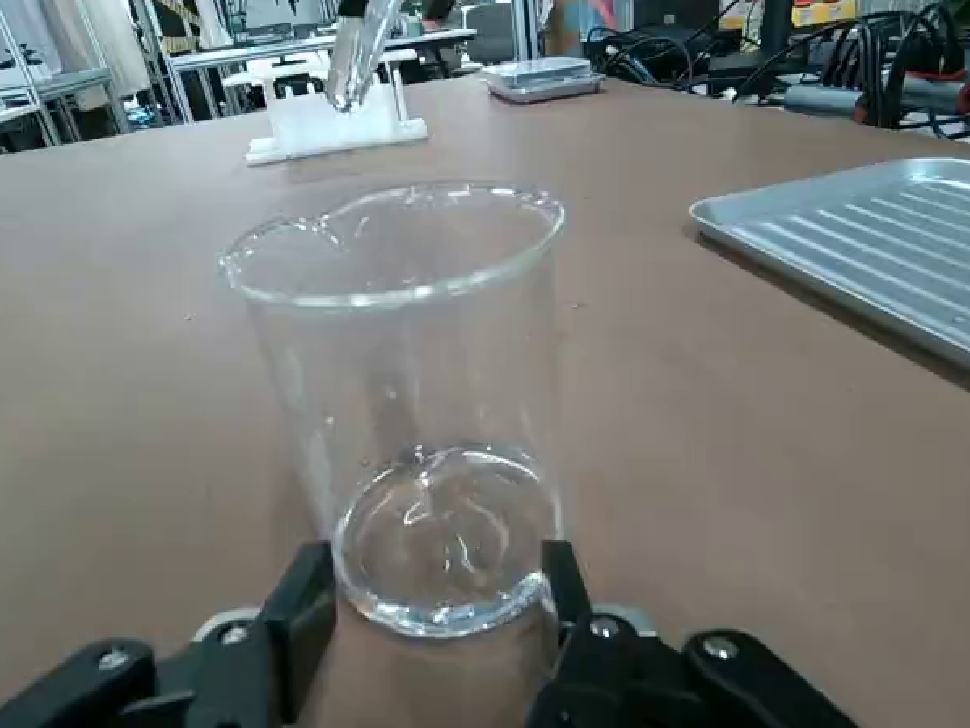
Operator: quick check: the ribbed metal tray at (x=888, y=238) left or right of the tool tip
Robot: right
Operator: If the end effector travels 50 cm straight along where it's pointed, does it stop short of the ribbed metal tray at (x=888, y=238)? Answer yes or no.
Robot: no
